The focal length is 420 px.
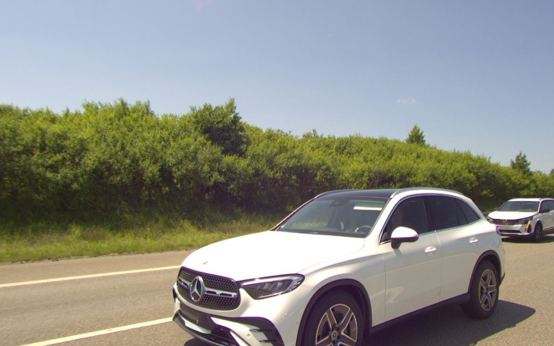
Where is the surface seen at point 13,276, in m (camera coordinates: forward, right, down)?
(8.21, -5.18, 1.96)

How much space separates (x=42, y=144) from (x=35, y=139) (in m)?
0.38

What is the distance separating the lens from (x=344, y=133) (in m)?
43.9

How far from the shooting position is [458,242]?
4821 millimetres

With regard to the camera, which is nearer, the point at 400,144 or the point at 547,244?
the point at 547,244

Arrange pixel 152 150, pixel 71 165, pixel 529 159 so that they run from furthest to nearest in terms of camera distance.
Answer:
pixel 529 159 → pixel 152 150 → pixel 71 165

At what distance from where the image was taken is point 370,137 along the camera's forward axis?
146 feet

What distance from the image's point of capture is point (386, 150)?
40.5 meters

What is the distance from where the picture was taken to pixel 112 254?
39.7 ft

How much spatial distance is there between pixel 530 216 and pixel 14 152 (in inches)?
819

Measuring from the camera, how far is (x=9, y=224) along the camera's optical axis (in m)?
16.4

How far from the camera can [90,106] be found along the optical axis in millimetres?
26278

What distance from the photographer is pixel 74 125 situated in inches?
897

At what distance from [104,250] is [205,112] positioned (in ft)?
49.9

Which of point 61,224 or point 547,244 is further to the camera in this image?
point 61,224

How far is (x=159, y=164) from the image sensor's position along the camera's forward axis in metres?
21.3

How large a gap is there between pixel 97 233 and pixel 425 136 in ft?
158

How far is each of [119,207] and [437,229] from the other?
19.0 meters

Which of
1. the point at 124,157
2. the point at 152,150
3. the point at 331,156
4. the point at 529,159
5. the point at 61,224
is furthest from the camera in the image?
the point at 529,159

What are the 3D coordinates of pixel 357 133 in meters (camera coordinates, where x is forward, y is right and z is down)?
(44.54, 8.55, -4.00)

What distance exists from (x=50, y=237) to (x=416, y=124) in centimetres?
4963

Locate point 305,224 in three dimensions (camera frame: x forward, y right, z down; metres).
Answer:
(5.39, 0.38, 0.65)

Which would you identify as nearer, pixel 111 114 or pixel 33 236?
pixel 33 236
